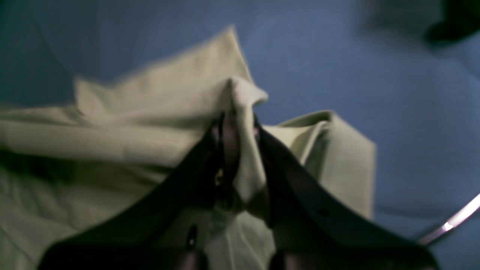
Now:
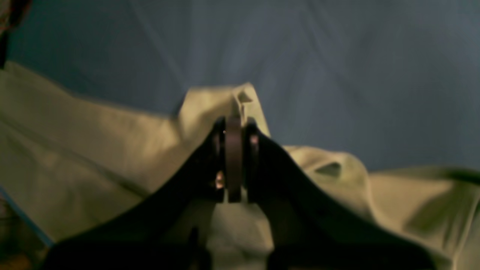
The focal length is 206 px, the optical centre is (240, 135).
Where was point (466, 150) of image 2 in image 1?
[321, 105]
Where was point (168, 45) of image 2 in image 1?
[86, 67]
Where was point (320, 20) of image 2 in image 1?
[208, 32]
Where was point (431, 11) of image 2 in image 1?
[280, 18]
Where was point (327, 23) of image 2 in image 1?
[214, 34]
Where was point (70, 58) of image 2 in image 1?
out of view
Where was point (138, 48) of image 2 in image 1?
[57, 74]
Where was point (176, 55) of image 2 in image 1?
[94, 74]
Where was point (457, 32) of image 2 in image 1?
[298, 28]
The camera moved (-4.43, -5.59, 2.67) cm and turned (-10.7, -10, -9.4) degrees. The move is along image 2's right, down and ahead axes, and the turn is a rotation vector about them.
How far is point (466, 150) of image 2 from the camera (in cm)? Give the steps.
In image 1: (321, 105)
Lens distortion: too large to triangulate
Estimated depth ≈ 13.9 cm
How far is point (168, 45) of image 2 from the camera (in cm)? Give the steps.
In image 1: (86, 67)
Lens distortion: small
Corrected for the turn = (86, 67) rotated by (10.7, 10, 9.4) degrees = (141, 9)
Shift in y = 9 - 45 = -36 px
Pixels from centre = 9 - 135 = -126 px
Depth = (focal length · move down - pixels from centre · move ahead) / shift = (206 · (-5.59) - (-126) · 2.67) / (-36) = (-1151.54 - (-336.42)) / (-36) = -815.12 / (-36) = 22.6 cm
